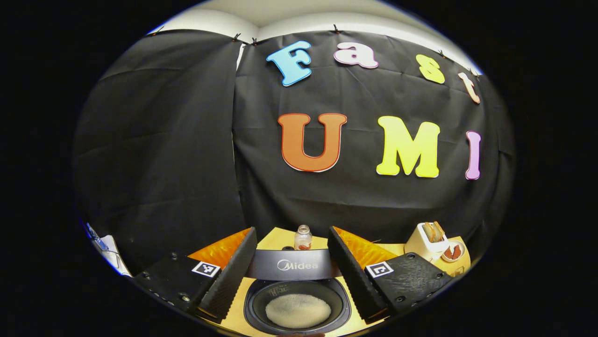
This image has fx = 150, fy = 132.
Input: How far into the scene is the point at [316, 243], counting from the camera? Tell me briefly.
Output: I'd say 57.6 centimeters.
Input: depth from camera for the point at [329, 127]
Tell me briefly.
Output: I'd say 64.2 centimeters.
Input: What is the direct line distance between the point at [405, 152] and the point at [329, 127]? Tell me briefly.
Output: Somewhere around 37.7 centimeters.
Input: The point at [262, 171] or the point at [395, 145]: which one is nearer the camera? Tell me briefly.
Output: The point at [395, 145], I think.
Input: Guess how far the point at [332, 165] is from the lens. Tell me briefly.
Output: Around 65.5 centimeters.
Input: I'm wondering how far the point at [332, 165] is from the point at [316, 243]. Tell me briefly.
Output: Best guess: 40.0 centimeters.
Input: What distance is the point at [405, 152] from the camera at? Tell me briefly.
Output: It's roughly 53.8 centimeters from the lens.
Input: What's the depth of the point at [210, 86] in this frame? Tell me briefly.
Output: About 58.2 centimeters from the camera.
